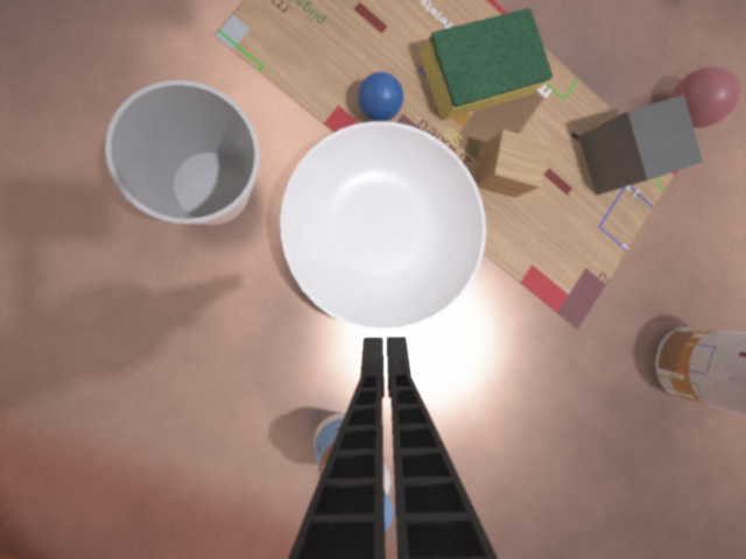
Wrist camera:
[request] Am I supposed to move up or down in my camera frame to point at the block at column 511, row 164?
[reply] up
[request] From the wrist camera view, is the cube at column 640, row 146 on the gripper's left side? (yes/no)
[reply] no
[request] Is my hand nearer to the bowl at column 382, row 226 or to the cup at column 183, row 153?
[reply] the bowl
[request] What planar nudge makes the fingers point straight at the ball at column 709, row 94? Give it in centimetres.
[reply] right 30.8 centimeters, then up 11.0 centimeters
